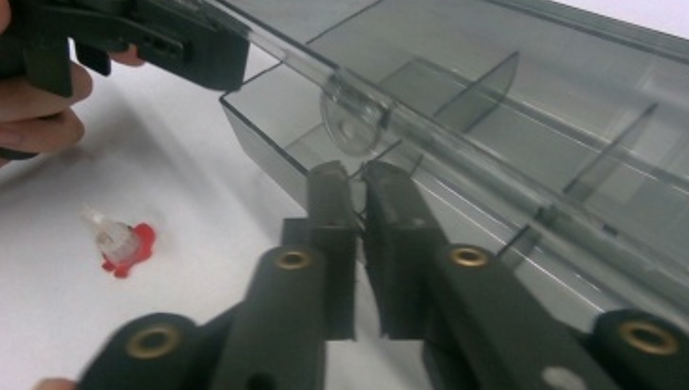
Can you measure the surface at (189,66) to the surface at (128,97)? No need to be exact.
15 cm

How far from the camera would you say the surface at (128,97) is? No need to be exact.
26 cm

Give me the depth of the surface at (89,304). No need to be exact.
17 cm

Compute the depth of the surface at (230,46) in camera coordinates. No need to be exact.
14 cm

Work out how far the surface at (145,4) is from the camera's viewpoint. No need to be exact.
14 cm

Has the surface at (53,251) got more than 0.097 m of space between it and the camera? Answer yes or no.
yes

